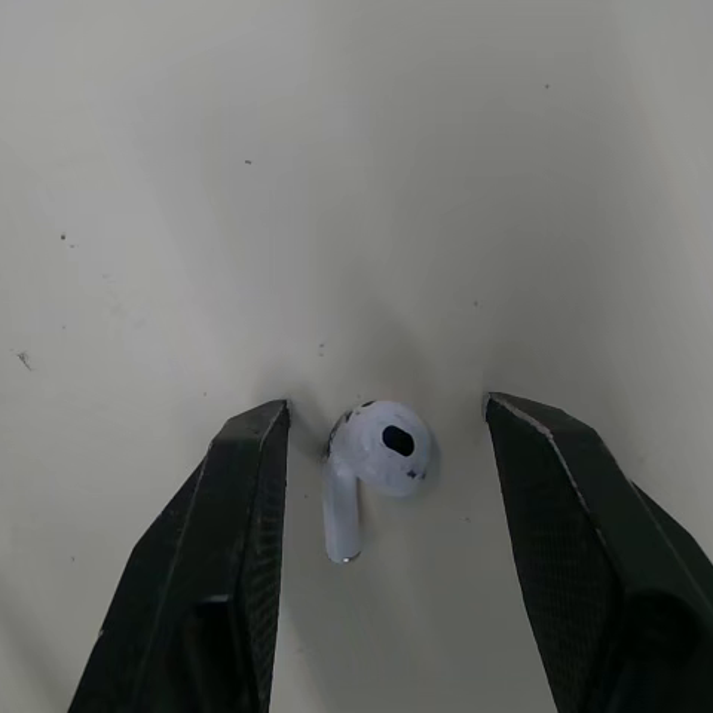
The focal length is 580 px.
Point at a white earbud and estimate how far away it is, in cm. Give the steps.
Position in the image: (370, 464)
Opposite edges: (324, 512), (416, 415)
Apparent size = √((416 - 324)² + (512 - 415)²) = 134 px
Physical size ≈ 2.4 cm
Distance = focal length · physical size / apparent size = 580 · 2.4 / 134 = 10.4 cm
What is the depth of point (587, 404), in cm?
10.2
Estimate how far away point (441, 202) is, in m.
0.10
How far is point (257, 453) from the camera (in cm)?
7.6
